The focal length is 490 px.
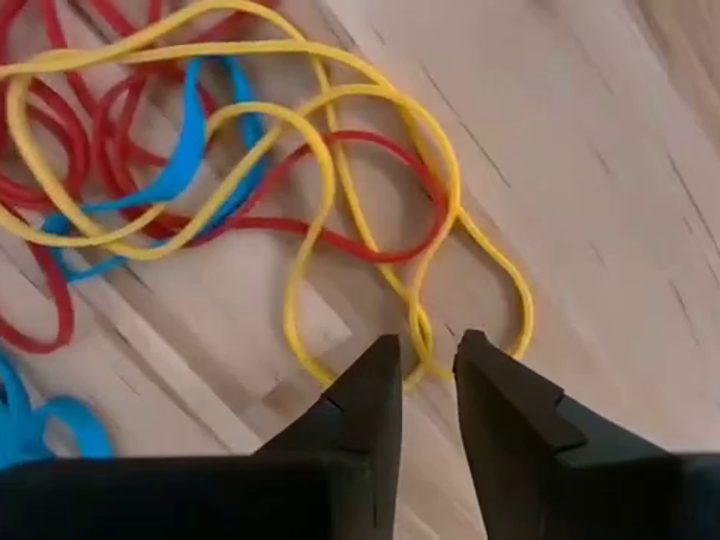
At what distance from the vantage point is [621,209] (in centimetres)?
10.2

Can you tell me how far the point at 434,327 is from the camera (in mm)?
119

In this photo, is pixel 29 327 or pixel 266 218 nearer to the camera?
pixel 266 218

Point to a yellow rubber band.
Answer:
[368,227]

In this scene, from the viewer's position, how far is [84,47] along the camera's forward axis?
4.40 inches

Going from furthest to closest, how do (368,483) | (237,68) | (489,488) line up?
(237,68), (489,488), (368,483)

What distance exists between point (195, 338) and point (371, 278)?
0.05 metres

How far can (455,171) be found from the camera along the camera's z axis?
4.07 inches

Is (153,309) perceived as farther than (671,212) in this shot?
Yes

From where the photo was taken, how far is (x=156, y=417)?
0.14 metres

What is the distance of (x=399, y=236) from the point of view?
0.371 feet

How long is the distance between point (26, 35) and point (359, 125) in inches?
3.07

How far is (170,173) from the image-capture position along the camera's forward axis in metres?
0.10

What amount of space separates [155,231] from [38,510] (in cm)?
9.2

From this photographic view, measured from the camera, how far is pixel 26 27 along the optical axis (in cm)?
11.2

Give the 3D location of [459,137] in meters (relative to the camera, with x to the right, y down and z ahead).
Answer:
(0.021, -0.028, 0.103)

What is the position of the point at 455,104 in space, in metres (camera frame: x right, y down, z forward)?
(0.020, -0.035, 0.101)

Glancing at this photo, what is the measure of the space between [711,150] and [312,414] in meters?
0.09
